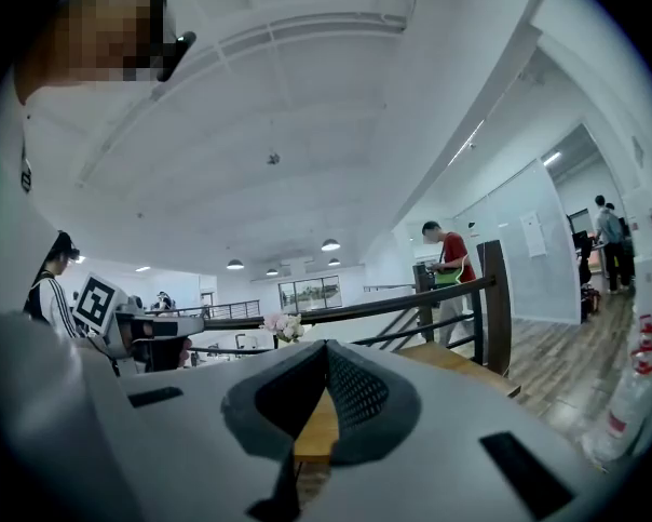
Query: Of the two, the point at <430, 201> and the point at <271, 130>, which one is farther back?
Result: the point at <430, 201>
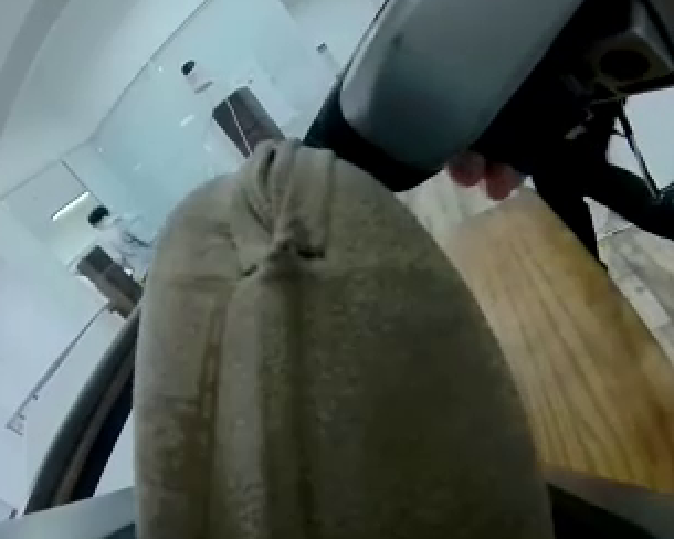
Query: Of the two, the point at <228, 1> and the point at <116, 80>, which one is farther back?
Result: the point at <116, 80>
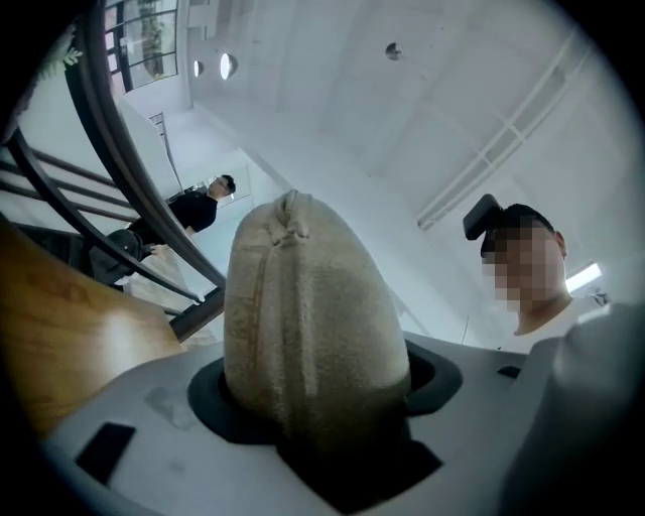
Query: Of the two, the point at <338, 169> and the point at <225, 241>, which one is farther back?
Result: the point at <225, 241>
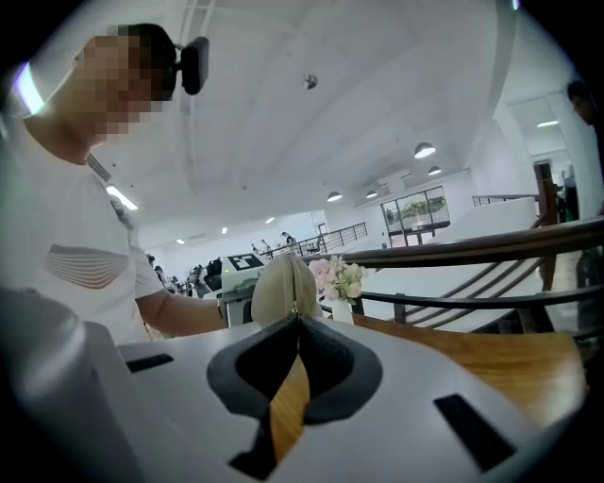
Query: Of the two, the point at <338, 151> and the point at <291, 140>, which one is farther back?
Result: the point at <338, 151>
